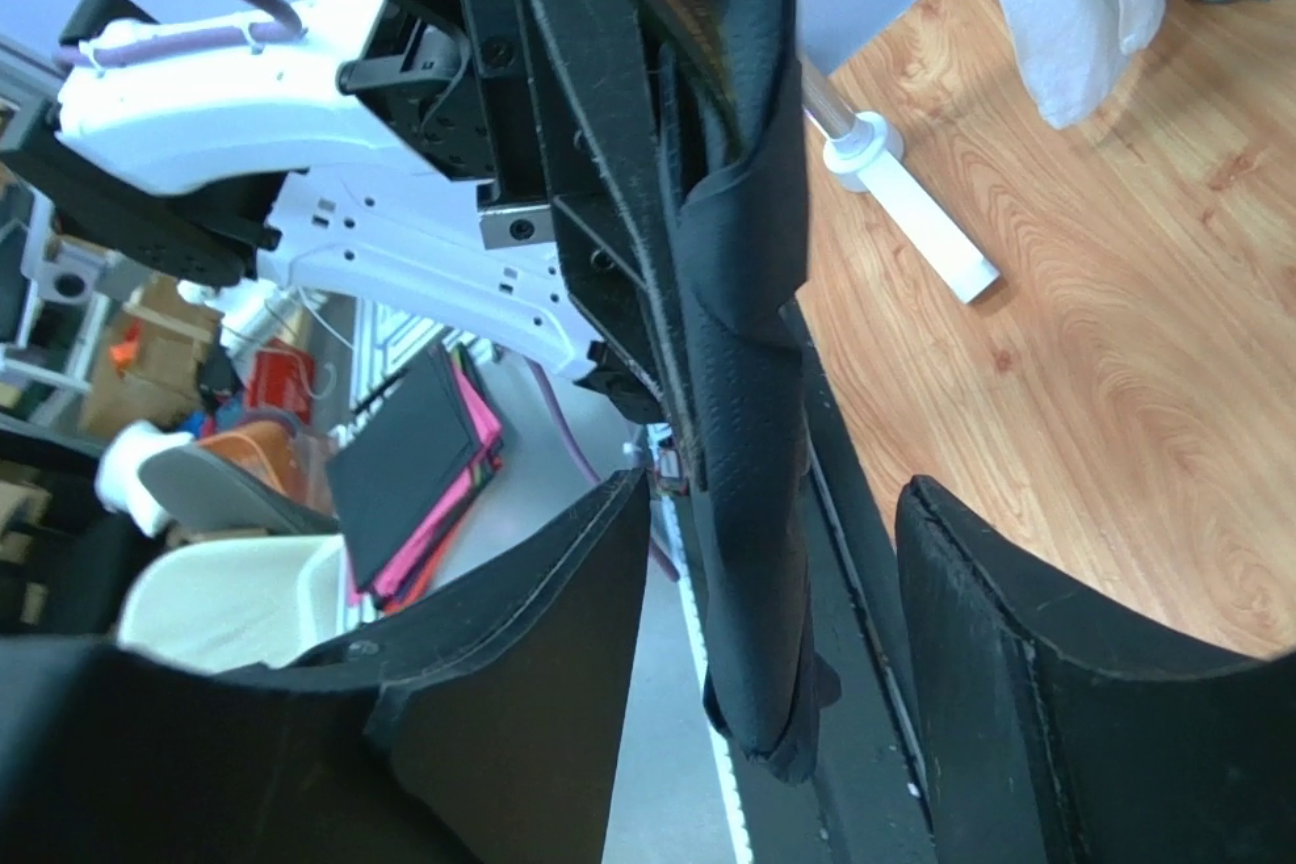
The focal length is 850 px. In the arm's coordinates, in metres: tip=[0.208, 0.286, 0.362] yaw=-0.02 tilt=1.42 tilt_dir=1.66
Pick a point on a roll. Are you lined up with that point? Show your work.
Roll: pixel (751, 411)
Where the gripper would land if lowered vertically: (1199, 714)
Gap right in the picture ≈ 0.002 m
Gap up in the picture ≈ 0.011 m
Picture right, in the arm's axes = (cos(yaw), sin(yaw)) = (cos(-0.02), sin(-0.02)) = (1.000, -0.020)
Picture up, in the arm's axes = (-sin(yaw), cos(yaw)) = (0.020, 1.000)
Move = gap right · picture right + gap up · picture up = 0.002 · (1.000, -0.020) + 0.011 · (0.020, 1.000) = (0.002, 0.011) m
Goal = tip + move = (0.208, 0.286) + (0.002, 0.011) = (0.210, 0.297) m
Length of the move = √(0.002² + 0.011²) = 0.011 m
Lined up (within 0.02 m)? 0.011 < 0.02, so yes
